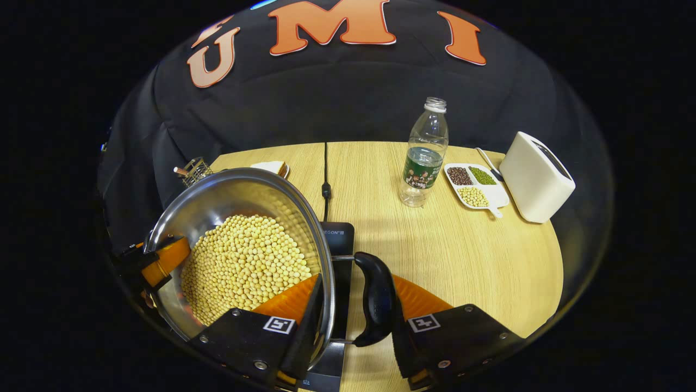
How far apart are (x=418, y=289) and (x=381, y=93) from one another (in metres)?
0.46

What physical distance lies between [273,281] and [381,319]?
127mm

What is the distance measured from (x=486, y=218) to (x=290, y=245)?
361 mm

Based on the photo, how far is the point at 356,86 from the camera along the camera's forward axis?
1.113 ft

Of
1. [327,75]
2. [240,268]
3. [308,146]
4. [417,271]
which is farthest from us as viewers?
[308,146]

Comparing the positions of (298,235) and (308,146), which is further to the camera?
(308,146)

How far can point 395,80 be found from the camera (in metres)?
0.33

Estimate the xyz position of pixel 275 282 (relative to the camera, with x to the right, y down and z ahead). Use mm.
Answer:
(-78, 99, 154)

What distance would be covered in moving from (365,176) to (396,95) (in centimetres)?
27.5

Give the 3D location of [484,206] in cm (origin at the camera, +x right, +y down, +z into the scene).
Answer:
(27.6, 1.5, 27.6)

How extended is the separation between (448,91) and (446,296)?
56.2 centimetres

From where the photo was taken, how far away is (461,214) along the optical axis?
0.935 ft

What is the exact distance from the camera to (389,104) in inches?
15.36

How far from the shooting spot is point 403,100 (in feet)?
1.25

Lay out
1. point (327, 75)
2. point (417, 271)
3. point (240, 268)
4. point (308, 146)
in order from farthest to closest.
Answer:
point (308, 146), point (327, 75), point (417, 271), point (240, 268)

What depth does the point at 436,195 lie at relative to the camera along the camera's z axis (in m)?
0.32

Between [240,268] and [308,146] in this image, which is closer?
[240,268]

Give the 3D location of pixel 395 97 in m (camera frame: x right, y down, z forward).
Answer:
(0.123, -0.306, 0.372)

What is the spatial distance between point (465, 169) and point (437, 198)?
0.15 metres

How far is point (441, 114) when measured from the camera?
0.18 m

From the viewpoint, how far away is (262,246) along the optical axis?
7.05 inches

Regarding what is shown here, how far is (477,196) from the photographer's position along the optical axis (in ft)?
0.97

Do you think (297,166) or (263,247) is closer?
(263,247)
